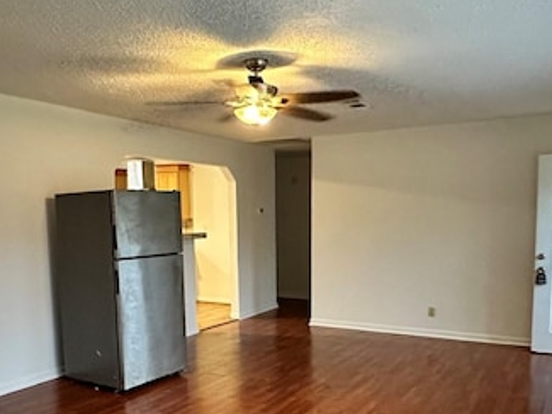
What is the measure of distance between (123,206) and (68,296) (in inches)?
37.7

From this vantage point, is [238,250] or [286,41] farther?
[238,250]

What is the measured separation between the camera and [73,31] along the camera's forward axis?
9.74ft

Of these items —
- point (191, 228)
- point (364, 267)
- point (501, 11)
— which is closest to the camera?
point (501, 11)

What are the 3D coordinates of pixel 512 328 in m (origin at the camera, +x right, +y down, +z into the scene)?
(2.44, 1.27, 5.93)

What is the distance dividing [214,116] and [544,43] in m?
2.95

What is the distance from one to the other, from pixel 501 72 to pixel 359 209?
9.72 feet

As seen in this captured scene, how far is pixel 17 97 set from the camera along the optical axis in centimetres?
451

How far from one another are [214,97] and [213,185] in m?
4.16

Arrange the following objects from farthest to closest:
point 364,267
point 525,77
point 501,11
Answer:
point 364,267
point 525,77
point 501,11

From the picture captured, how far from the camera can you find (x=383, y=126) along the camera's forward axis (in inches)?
249

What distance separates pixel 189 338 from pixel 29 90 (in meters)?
3.23

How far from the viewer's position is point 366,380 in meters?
4.66

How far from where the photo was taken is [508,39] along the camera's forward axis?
129 inches

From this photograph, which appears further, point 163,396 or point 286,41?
point 163,396

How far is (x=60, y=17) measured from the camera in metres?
2.77

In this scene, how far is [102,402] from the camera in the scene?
411 cm

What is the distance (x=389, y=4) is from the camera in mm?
2701

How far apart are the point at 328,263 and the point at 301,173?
102 inches

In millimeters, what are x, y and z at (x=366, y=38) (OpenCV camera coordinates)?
(472, -884, 3172)

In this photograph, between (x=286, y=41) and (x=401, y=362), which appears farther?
(x=401, y=362)

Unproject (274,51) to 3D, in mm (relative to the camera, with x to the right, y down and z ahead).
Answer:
(-16, -874, 3376)

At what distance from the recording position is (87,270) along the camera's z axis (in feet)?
14.7
